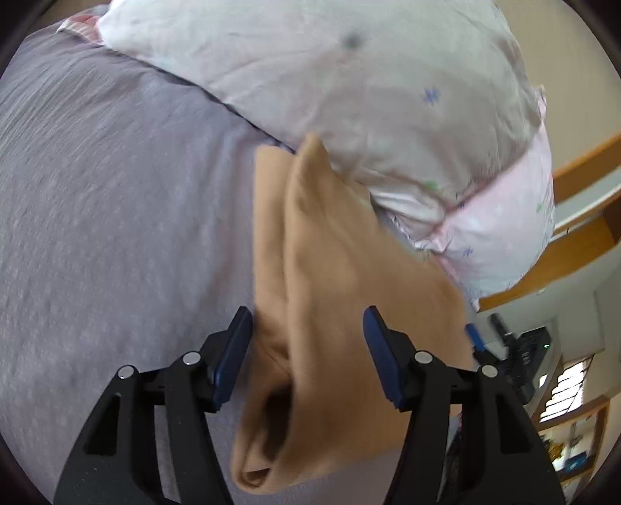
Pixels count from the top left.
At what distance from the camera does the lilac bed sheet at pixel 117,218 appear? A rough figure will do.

About 8 centimeters.

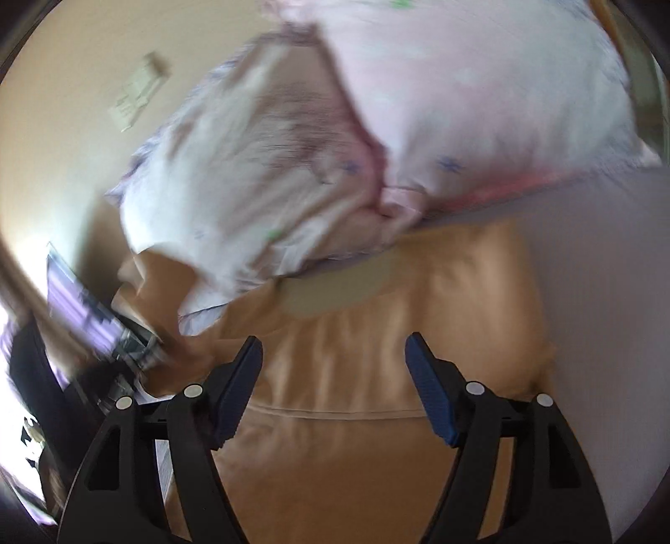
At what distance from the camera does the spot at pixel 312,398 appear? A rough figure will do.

About 21 centimeters.

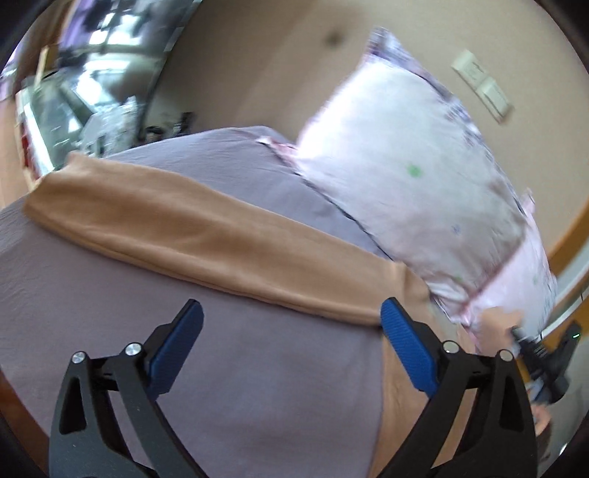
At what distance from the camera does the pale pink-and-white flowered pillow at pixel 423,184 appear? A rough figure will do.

About 28 centimeters.

